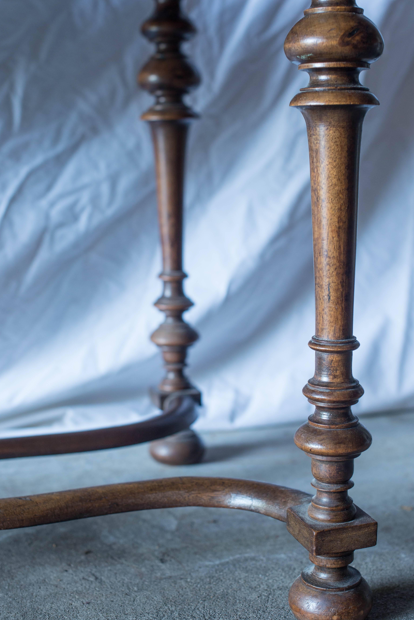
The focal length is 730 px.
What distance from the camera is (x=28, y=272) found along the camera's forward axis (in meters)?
1.35

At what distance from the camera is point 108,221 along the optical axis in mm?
1367

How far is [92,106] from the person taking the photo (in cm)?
134

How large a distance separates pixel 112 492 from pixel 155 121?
552 millimetres

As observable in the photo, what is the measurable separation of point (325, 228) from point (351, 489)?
1.58ft

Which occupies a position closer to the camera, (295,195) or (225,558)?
(225,558)

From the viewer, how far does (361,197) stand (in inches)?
55.3

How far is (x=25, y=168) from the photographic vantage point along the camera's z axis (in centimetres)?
132

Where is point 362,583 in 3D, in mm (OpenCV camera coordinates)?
(142, 250, 664)

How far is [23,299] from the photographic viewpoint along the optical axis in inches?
53.5

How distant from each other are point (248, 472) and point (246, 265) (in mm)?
436

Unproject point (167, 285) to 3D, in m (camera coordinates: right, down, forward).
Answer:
(-0.06, -0.04, 1.10)

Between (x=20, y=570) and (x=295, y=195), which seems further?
(x=295, y=195)

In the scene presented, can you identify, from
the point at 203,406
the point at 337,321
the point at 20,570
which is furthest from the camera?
the point at 203,406

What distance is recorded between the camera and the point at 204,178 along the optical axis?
1.40 metres

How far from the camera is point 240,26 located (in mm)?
1334

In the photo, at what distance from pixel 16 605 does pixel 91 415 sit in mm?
637

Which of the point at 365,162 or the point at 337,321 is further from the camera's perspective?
the point at 365,162

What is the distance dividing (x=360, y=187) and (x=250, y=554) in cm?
84

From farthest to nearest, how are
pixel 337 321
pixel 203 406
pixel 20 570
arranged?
1. pixel 203 406
2. pixel 20 570
3. pixel 337 321

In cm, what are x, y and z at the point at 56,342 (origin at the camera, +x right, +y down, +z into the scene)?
(-28, 6, 138)

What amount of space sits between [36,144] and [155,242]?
0.28 m

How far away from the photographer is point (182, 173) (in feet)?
3.55
